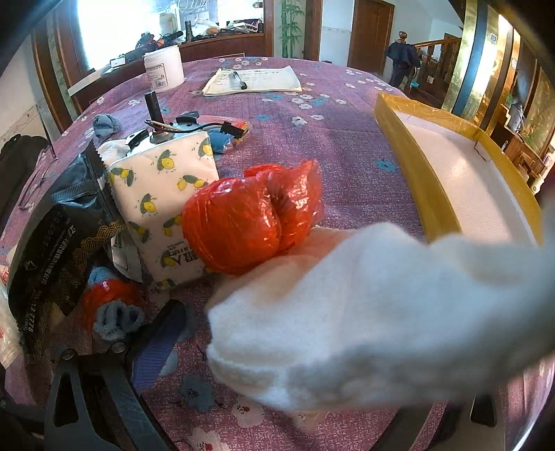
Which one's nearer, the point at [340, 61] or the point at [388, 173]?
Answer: The point at [388, 173].
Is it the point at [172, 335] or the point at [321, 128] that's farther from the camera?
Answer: The point at [321, 128].
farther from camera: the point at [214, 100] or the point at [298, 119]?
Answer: The point at [214, 100].
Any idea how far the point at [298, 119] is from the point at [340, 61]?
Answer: 4819mm.
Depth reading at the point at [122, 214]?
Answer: 85mm.
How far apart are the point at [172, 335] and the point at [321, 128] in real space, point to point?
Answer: 241mm.
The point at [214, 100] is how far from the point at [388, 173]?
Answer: 274mm.
